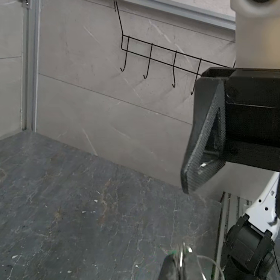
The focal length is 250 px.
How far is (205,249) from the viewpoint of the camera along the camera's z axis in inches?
23.41

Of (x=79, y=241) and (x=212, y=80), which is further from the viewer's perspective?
(x=79, y=241)

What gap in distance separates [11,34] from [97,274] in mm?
691

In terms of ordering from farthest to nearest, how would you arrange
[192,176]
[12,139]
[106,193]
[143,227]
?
[12,139] → [106,193] → [143,227] → [192,176]

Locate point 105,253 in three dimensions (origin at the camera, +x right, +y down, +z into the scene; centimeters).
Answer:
(-6.6, 21.9, 55.5)

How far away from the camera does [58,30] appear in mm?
849

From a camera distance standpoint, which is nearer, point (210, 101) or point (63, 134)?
point (210, 101)

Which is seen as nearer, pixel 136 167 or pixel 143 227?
pixel 143 227

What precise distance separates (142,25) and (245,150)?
640mm

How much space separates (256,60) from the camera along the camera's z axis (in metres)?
0.170

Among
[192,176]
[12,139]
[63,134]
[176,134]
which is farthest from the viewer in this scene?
[63,134]

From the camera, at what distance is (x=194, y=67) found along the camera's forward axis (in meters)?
0.713

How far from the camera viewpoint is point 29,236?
571 mm

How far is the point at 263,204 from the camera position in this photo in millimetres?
451

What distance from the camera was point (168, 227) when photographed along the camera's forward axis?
0.641 metres

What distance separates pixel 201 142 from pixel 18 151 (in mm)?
786

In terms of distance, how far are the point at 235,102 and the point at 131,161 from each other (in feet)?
2.451

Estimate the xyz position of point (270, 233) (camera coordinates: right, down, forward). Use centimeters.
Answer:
(23.6, 15.8, 43.1)

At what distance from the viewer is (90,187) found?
73.5 cm

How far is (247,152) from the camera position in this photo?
0.605 feet

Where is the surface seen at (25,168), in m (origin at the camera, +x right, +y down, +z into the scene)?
(-0.307, 0.071, 0.765)

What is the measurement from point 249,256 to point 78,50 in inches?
28.85

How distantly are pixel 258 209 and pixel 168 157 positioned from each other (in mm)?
421
